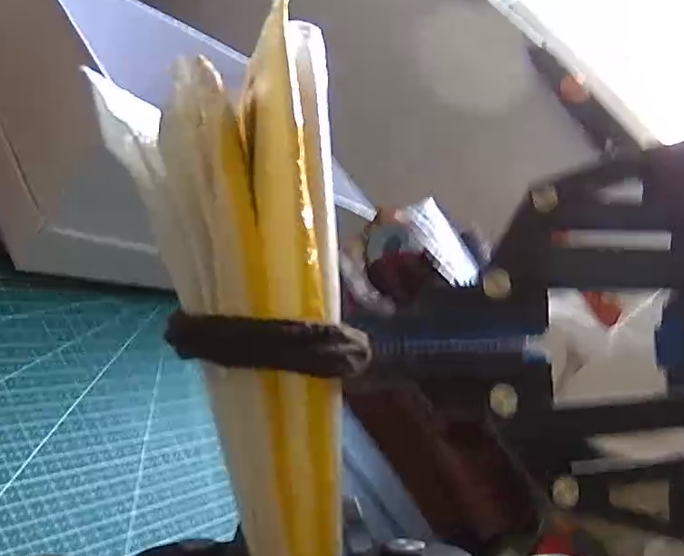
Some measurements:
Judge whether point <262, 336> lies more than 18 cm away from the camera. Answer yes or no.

No

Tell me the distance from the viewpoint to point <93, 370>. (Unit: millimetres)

It's about 368 mm away.

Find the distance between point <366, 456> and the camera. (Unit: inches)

Looks like 21.8 in.

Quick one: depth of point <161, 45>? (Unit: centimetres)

I'd say 55.2 cm.

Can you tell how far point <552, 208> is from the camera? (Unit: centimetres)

17.2 cm from the camera.

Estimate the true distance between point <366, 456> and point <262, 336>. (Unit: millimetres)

Straight line: 480 mm.

